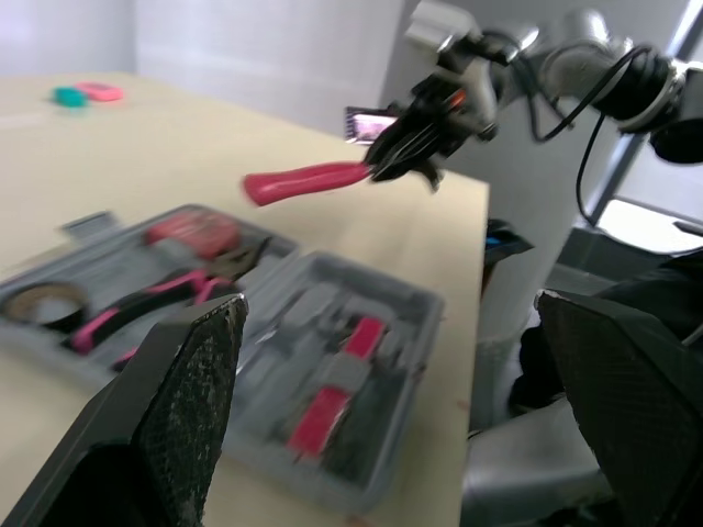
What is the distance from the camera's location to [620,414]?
74 mm

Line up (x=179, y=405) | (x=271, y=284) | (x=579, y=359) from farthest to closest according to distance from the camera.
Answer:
1. (x=271, y=284)
2. (x=579, y=359)
3. (x=179, y=405)

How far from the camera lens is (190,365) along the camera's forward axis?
2.78 inches

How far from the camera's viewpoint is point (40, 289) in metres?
0.25

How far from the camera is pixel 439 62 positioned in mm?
315

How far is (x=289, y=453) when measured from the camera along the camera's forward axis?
0.618 feet

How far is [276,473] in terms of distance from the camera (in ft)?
0.60

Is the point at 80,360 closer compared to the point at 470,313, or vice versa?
the point at 80,360

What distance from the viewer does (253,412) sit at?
0.700 feet

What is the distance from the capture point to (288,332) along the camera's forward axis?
268 millimetres

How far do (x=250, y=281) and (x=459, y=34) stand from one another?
0.740ft

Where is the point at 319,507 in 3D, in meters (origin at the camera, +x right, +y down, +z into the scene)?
(-0.016, 0.107, 0.188)

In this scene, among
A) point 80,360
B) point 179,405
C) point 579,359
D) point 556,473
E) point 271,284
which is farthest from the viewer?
point 556,473

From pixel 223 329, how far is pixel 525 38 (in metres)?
0.35

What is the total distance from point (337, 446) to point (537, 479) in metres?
0.26

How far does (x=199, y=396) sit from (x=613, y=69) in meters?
0.40

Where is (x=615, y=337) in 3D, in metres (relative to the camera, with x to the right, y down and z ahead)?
(0.045, 0.013, 0.074)

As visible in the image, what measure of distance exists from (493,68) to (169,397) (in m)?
0.35

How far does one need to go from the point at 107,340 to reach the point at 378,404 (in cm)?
14.9

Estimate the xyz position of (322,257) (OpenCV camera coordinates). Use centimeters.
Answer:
(-2.6, -0.4, 35.0)

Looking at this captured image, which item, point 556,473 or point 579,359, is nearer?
point 579,359

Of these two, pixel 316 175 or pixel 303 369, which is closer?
pixel 303 369

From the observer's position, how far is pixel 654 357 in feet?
0.22
